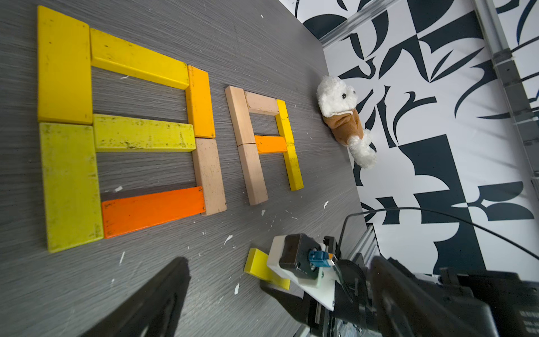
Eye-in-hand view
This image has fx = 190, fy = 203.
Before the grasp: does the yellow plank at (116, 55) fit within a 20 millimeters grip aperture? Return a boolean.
false
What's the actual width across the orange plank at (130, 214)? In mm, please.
approx. 28 millimeters
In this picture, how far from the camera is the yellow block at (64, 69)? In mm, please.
approx. 154 millimeters
